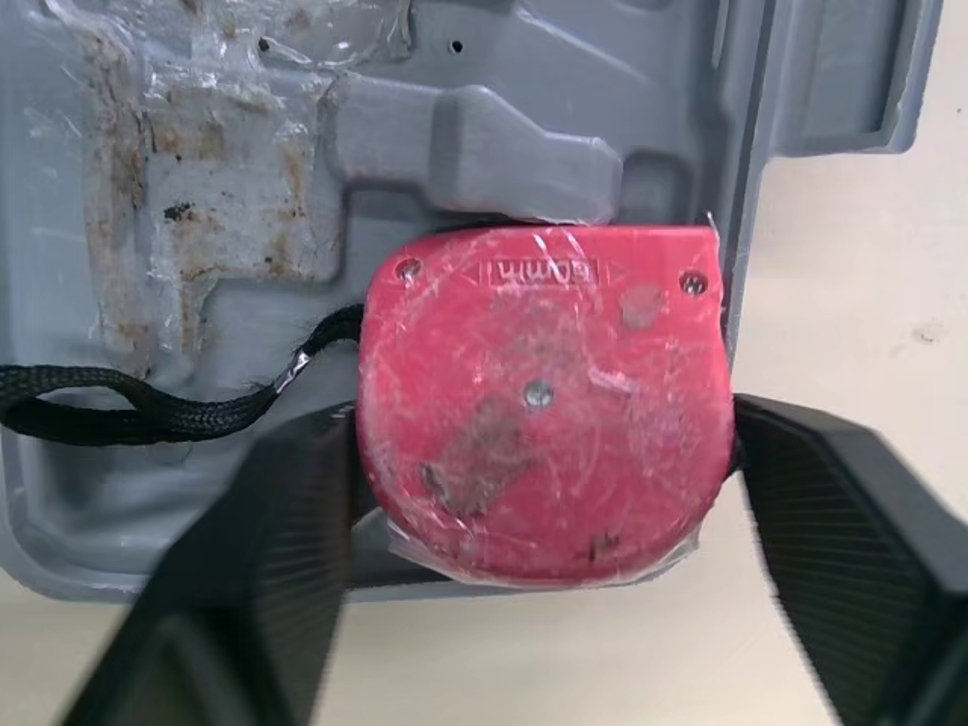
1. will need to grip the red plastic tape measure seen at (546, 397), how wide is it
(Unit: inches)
approx. 2.2 inches
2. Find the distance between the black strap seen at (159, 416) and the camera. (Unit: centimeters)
approx. 9.1 centimeters
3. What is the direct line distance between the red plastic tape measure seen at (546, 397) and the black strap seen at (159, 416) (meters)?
approx. 0.060 meters
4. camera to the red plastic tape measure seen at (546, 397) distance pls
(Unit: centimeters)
approx. 8.7 centimeters
